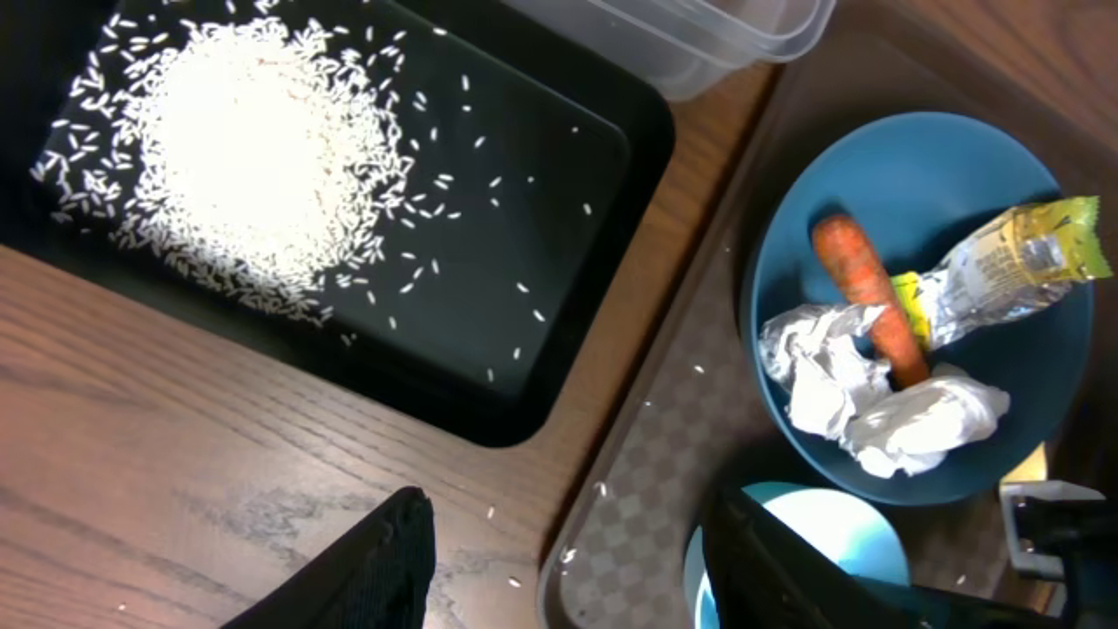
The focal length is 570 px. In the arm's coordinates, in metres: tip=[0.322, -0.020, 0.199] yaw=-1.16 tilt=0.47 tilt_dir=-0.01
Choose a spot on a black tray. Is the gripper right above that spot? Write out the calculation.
Black tray: at (572, 123)
Spot straight below the gripper: (480, 367)
Offset right in the image ≈ 0.048 m
Offset up in the image ≈ 0.130 m
Image right, in the arm's axes = (cos(yaw), sin(yaw)) = (cos(-1.16), sin(-1.16)) = (0.399, -0.917)
Image up, in the arm's axes = (-sin(yaw), cos(yaw)) = (0.917, 0.399)
Move = offset right * image right + offset up * image up = 0.048 * (0.399, -0.917) + 0.130 * (0.917, 0.399) = (0.138, 0.008) m
New position = tip + move = (0.322, -0.020) + (0.138, 0.008) = (0.460, -0.012) m
Length of the move = sqrt(0.138^2 + 0.008^2) = 0.138 m
Lined up (within 0.02 m)? 0.138 >= 0.02, so no
